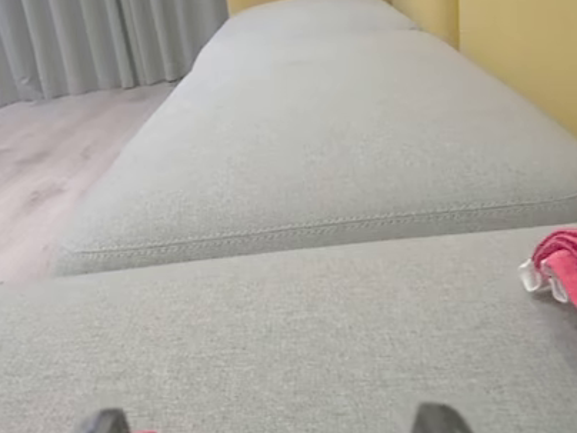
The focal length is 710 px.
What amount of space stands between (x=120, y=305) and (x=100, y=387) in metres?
0.099

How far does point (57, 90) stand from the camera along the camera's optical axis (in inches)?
154.99

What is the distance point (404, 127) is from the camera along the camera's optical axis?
2.513 ft

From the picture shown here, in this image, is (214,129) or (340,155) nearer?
(340,155)

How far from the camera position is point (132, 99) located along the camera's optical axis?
3.507 meters

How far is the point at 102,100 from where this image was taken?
355.6 cm

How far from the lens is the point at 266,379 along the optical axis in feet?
1.006

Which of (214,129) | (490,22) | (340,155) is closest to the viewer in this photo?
(340,155)

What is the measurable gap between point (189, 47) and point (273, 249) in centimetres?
335.2

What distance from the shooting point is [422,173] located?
67.2 cm

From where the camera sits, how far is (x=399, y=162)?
0.696 metres

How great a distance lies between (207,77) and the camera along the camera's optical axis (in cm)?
132.7

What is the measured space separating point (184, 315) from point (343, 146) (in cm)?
39.1

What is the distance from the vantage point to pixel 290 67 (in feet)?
3.923

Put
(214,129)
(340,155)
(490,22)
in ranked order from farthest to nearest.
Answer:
(490,22) > (214,129) > (340,155)

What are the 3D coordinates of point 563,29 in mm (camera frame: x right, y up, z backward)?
(321, 213, -897)

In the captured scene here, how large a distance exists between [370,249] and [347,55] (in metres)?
0.854

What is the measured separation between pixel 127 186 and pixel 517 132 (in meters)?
0.400

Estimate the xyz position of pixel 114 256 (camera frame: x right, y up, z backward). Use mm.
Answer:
(-160, -36, -647)

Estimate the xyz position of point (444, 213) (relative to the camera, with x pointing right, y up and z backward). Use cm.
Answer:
(13.6, 0.1, -63.3)

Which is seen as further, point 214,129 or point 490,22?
point 490,22

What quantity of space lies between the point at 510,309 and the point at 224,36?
5.899ft
